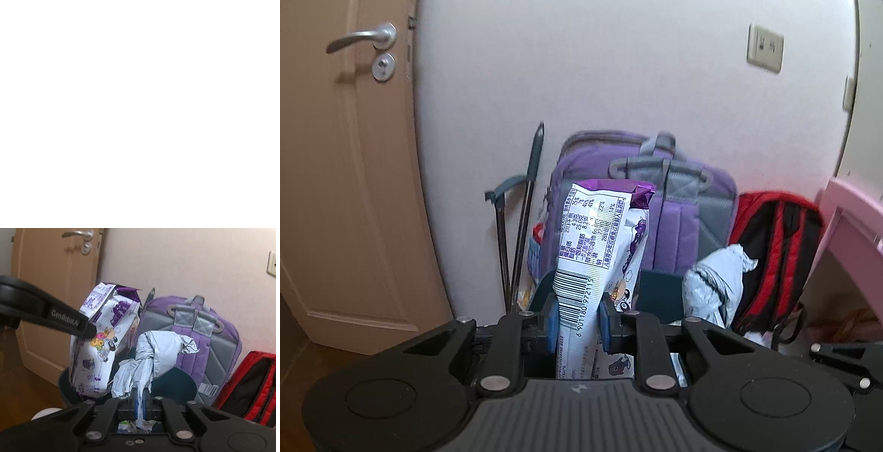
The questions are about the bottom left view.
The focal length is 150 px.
Estimate how far the crumpled grey plastic wrapper at pixel (157, 353) lies from the dark bin at pixel (186, 386) in the physical scene. Give it in centimetres. Round it.

About 21 cm

camera to the dark bin at pixel (186, 386) distance pls
Give it in centimetres. Round it.

About 32 cm

checking depth order, the purple backpack at pixel (205, 342) or the crumpled grey plastic wrapper at pixel (157, 353) nearer the camera?

The crumpled grey plastic wrapper

The snack bag at pixel (102, 359) is how far from the camera, in centimetres? Round it.

About 20 cm

How much farther than point (82, 386) is point (92, 270) from the camera, in centimetres? Round it.

About 41 cm

Pick the nearer of point (99, 394) and point (176, 342).

Point (176, 342)

